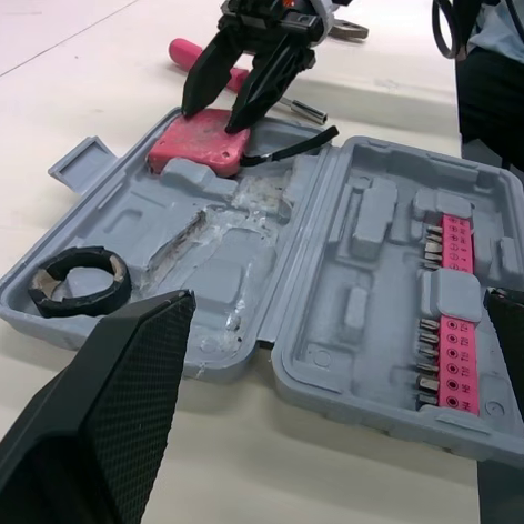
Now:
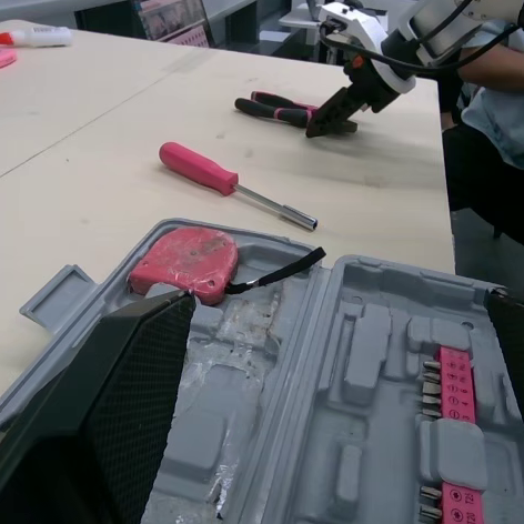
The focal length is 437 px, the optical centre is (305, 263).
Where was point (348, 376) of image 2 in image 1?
[356, 233]
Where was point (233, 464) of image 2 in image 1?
[250, 301]
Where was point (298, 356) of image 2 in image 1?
[309, 219]
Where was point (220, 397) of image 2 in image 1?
[237, 252]
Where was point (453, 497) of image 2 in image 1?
[449, 326]
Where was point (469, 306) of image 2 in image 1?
[471, 189]
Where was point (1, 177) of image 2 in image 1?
[11, 70]
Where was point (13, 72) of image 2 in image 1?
out of view
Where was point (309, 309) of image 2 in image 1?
[319, 182]
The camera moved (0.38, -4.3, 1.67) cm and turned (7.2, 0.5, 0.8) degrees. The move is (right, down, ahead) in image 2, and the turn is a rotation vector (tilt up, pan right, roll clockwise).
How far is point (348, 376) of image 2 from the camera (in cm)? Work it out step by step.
In image 1: (356, 233)
Lens distortion: small
Corrected for the turn = (356, 233) rotated by (-7.2, -0.5, -0.8) degrees = (352, 287)
Disparity in y = 287 - 376 = -89 px
Pixels from centre = 287 - 263 = 24 px
Depth = (focal length · move down - pixels from centre · move ahead) / disparity = (437 · (-4.3) - 24 · 1.67) / (-89) = (-1879.1 - 40.08) / (-89) = -1919.18 / (-89) = 21.6 cm
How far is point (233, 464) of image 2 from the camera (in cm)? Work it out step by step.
In image 1: (250, 301)
Lens distortion: small
Corrected for the turn = (250, 301) rotated by (-7.2, -0.5, -0.8) degrees = (246, 358)
Disparity in y = 358 - 464 = -106 px
Pixels from centre = 358 - 263 = 95 px
Depth = (focal length · move down - pixels from centre · move ahead) / disparity = (437 · (-4.3) - 95 · 1.67) / (-106) = (-1879.1 - 158.65) / (-106) = -2037.75 / (-106) = 19.2 cm
